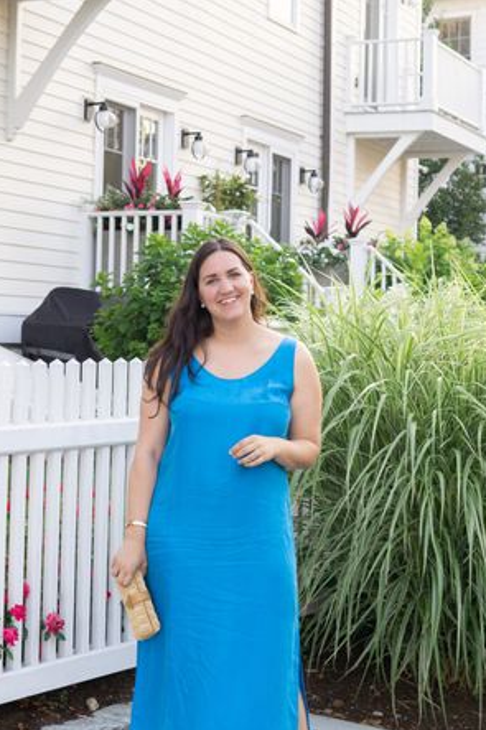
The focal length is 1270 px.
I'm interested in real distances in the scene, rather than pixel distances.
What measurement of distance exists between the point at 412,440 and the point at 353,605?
76 cm

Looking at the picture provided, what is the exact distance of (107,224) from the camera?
11.5m

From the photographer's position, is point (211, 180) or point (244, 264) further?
point (211, 180)

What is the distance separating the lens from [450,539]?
4.72 metres

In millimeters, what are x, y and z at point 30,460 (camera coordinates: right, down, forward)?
(-748, 336, 4477)

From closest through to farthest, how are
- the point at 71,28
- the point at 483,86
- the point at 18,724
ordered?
the point at 18,724 < the point at 71,28 < the point at 483,86

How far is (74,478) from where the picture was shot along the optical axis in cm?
462

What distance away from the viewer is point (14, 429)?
4.28 meters

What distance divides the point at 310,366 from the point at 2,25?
751 cm

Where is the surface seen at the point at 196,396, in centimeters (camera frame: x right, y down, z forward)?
(-13, 9, 365)

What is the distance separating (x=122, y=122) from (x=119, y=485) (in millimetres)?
7928

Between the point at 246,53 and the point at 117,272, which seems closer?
the point at 117,272

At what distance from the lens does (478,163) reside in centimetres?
2436

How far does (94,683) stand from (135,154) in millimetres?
8086

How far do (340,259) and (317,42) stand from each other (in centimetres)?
542

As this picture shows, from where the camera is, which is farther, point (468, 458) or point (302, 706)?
point (468, 458)

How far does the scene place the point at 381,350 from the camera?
521cm

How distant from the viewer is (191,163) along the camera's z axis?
1320 cm

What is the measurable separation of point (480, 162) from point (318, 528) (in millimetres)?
20245

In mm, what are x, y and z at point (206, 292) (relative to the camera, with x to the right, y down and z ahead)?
(-107, -214, 3736)

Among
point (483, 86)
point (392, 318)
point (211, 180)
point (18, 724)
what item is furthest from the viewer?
point (483, 86)

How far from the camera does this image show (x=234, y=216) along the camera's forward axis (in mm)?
11052

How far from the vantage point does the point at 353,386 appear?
510 cm
